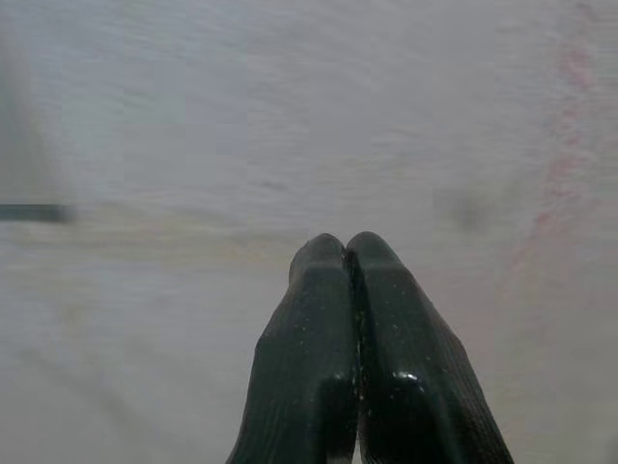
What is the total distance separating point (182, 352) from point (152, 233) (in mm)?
88

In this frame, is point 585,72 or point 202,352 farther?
point 202,352

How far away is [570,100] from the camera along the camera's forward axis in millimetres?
149

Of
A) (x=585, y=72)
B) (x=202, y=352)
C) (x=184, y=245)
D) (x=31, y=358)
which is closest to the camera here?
(x=585, y=72)

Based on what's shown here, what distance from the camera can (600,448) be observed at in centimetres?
22.9

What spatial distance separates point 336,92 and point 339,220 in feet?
0.20

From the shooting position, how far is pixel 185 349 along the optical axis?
9.87 inches

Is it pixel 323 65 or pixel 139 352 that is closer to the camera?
pixel 323 65

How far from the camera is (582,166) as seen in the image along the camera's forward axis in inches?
6.30

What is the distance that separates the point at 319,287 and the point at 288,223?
4.94 inches

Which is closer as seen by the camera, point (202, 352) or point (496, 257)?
point (496, 257)

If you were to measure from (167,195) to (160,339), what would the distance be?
10.5cm

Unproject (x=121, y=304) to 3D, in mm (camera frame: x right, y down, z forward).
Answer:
(-116, 48, 241)

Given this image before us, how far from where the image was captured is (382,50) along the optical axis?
151 mm

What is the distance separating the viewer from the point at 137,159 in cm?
18.9

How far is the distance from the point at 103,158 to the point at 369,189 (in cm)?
13.0

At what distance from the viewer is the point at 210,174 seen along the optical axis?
0.619 ft

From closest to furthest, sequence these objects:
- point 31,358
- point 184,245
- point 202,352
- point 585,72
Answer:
point 585,72 < point 184,245 < point 202,352 < point 31,358

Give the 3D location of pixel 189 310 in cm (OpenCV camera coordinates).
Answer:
(-7.1, 5.0, 23.4)

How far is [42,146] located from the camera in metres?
0.19

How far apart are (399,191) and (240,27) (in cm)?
9.5

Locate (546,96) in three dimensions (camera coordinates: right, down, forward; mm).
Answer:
(91, -50, 150)

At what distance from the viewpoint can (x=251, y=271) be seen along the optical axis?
0.21 meters
